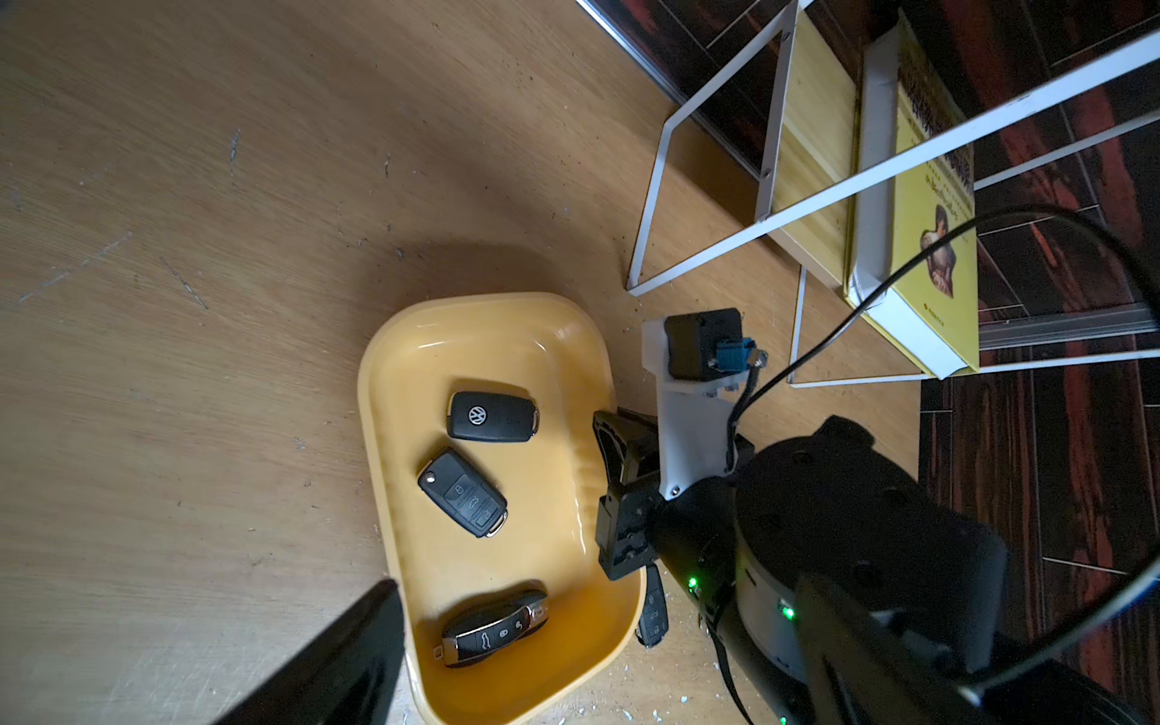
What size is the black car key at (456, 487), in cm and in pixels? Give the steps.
Real span ≈ 6.8 cm
Opposite edges: (430, 463), (500, 527)
Span in the image = √((500 - 430)² + (527 - 463)²) = 95 px
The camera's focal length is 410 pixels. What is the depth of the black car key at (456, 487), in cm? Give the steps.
Depth = focal length · real span / span in the image = 410 · 6.8 / 95 = 29.3 cm
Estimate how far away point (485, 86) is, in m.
0.354
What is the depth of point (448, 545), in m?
0.291
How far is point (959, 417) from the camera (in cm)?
75.5
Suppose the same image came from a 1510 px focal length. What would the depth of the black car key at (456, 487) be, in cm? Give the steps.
Depth = focal length · real span / span in the image = 1510 · 6.8 / 95 = 108.1 cm
